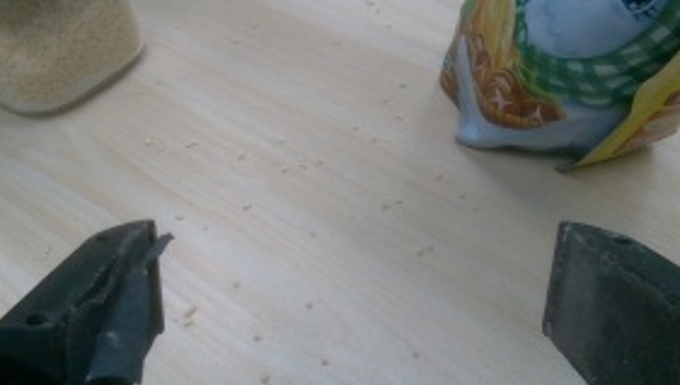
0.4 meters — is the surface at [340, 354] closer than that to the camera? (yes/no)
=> Yes.
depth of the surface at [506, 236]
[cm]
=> About 18.0 centimeters.
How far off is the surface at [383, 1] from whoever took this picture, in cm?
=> The depth is 27.4 centimeters.
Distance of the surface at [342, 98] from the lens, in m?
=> That's 0.225 meters.
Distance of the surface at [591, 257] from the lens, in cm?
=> It's roughly 9.0 centimeters from the lens.
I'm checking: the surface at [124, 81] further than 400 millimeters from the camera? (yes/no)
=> No.
